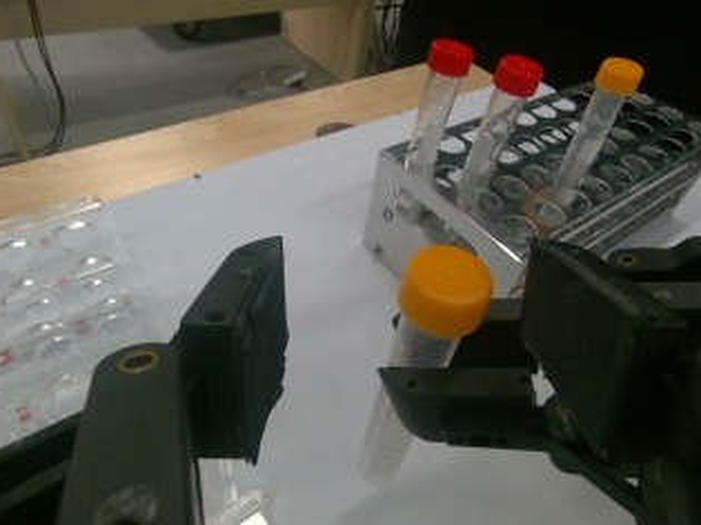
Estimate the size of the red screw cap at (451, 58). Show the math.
True span ≈ 1.9 cm
Opposite edges: (430, 53), (469, 63)
Span in pixels = √((469 − 430)² + (63 − 53)²) = 40 px
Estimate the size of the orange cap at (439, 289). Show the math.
True span ≈ 2.1 cm
Opposite edges: (403, 277), (488, 305)
Span in pixels = √((488 − 403)² + (305 − 277)²) = 89 px
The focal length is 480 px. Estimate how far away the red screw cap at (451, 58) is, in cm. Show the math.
Distance = focal length × true span / span in pixels = 480 × 1.9 / 40 = 22.8 cm
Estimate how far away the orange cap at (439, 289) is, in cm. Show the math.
Distance = focal length × true span / span in pixels = 480 × 2.1 / 89 = 11.3 cm
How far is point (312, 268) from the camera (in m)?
0.30
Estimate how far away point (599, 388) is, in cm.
7.4
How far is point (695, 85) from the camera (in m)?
0.90
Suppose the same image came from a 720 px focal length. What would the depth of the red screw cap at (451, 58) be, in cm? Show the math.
Distance = focal length × true span / span in pixels = 720 × 1.9 / 40 = 34.2 cm
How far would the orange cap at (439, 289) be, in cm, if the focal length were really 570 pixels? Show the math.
Distance = focal length × true span / span in pixels = 570 × 2.1 / 89 = 13.4 cm
